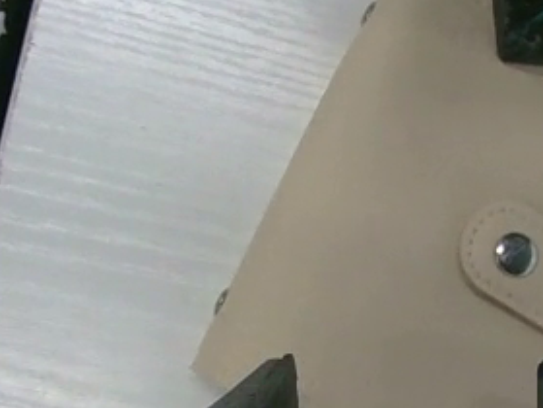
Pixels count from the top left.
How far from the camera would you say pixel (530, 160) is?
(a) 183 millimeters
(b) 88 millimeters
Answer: a
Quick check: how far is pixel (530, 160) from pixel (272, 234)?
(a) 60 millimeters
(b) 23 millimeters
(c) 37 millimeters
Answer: a
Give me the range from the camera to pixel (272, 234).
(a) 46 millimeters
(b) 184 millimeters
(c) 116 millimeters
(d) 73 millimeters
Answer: b
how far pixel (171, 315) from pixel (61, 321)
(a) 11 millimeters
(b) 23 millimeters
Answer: b
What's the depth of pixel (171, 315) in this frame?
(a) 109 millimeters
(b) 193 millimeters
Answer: b
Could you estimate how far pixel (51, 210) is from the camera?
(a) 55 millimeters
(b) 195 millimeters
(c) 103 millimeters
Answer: b
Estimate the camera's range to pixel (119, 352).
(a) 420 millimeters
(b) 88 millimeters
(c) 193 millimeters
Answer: c
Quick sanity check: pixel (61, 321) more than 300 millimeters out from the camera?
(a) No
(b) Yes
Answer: a
